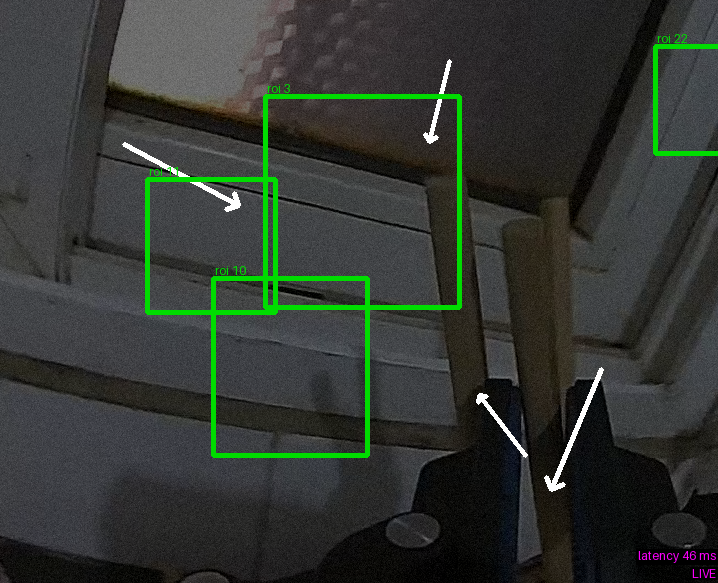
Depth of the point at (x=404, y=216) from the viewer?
roughly 30.3 centimetres
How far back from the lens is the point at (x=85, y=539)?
roughly 27.2 centimetres
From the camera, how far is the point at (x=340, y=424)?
roughly 26.9 centimetres
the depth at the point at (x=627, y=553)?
roughly 7.7 centimetres
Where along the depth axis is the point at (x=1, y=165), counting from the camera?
roughly 22.4 centimetres
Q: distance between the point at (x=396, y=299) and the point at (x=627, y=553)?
roughly 24.0 centimetres
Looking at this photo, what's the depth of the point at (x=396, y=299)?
roughly 31.5 centimetres
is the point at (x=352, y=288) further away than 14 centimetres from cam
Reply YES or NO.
YES
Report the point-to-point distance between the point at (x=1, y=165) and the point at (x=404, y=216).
roughly 17.5 centimetres
